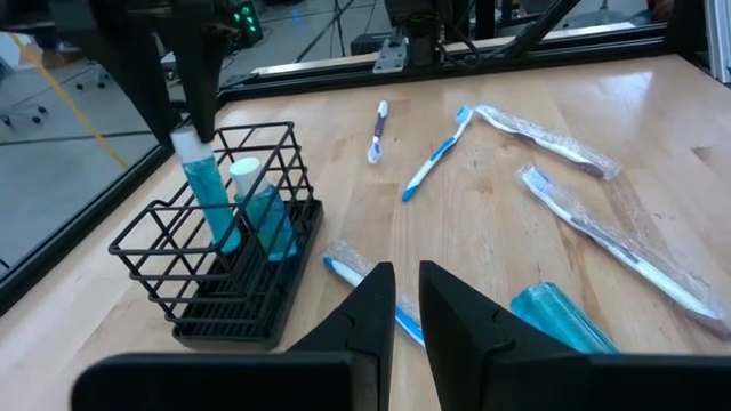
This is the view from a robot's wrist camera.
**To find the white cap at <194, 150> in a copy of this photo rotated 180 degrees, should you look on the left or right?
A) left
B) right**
B

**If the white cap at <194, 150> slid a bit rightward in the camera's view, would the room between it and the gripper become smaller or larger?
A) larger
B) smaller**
B

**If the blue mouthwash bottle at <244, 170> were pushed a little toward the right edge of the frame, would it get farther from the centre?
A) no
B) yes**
A

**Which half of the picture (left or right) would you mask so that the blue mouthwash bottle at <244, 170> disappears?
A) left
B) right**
A

